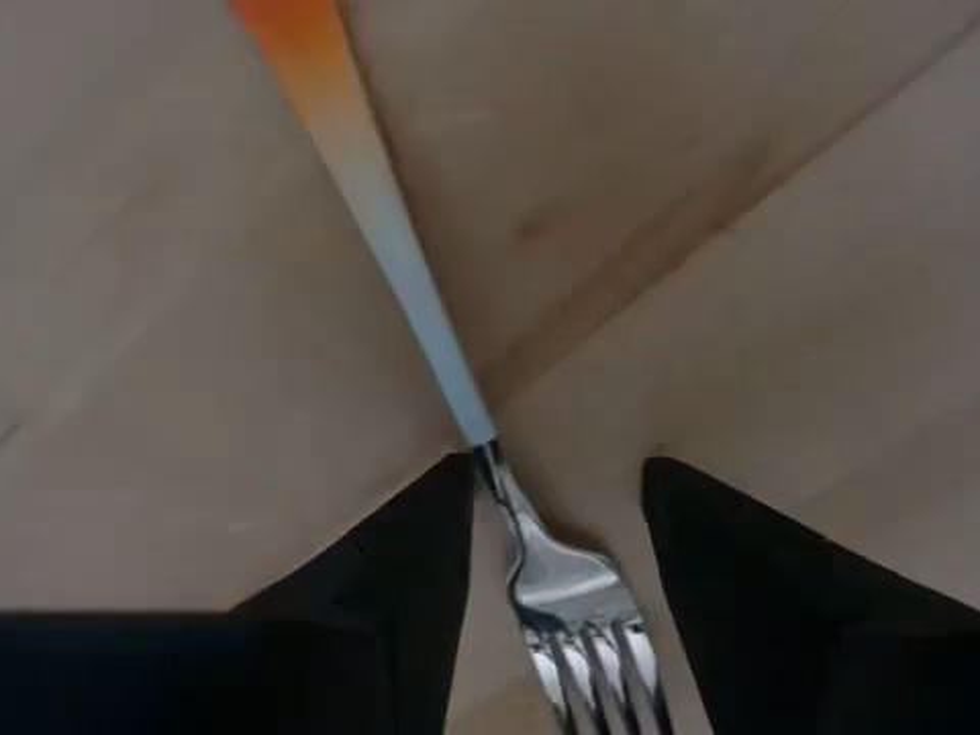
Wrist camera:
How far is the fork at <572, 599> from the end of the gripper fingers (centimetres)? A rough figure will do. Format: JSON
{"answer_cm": 2}

